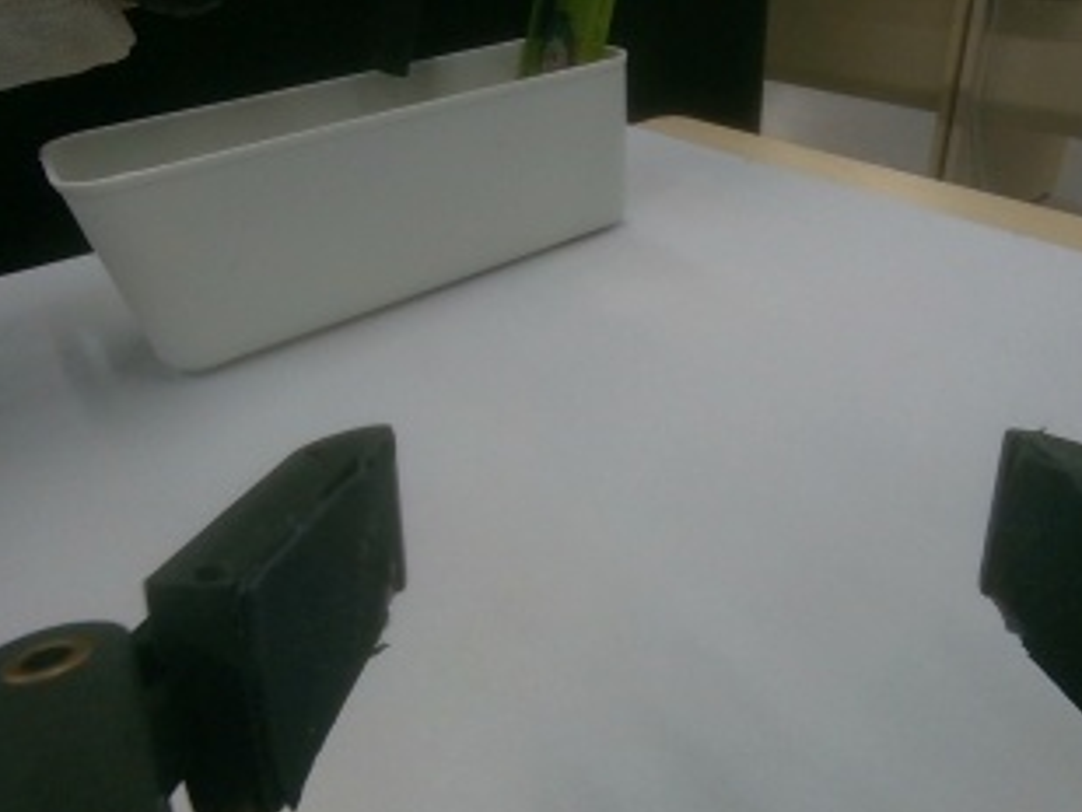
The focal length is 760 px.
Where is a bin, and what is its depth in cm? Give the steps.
Location: (355, 190)
Edges: (103, 259), (620, 149)
Span in pixels = √((620 - 103)² + (259 - 149)²) = 529 px
True span ≈ 25.4 cm
Distance from the camera = focal length · true span / span in pixels = 760 · 25.4 / 529 = 36.5 cm
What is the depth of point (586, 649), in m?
0.218
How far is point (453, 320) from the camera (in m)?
0.380
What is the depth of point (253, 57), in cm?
65.7
